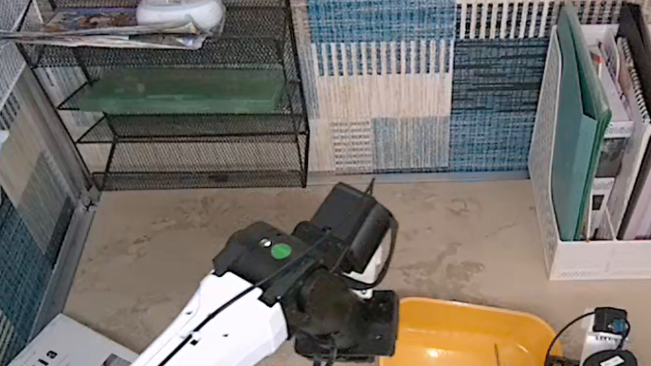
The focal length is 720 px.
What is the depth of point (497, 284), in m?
1.09
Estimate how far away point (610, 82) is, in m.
1.00
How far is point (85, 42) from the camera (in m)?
0.81
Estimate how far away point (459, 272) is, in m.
1.11
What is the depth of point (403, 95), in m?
1.14
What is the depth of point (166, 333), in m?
0.50
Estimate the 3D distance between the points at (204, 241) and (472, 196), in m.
0.44
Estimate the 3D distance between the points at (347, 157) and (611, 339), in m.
0.58
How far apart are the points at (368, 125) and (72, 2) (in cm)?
46.4
